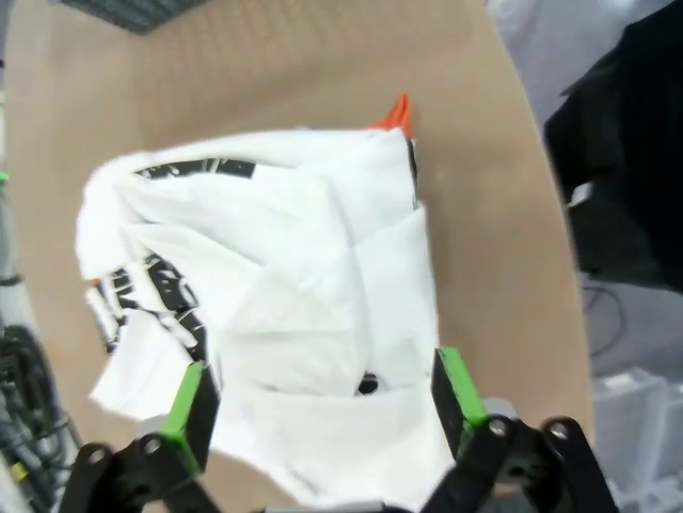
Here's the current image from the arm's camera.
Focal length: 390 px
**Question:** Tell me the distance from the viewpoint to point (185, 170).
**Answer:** It's about 0.207 meters away.

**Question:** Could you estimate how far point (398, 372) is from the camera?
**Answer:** It's about 0.161 meters away.

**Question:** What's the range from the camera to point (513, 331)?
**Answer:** Roughly 0.295 meters from the viewpoint.

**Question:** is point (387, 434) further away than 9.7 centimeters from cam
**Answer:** yes

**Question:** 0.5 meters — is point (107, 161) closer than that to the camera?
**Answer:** yes

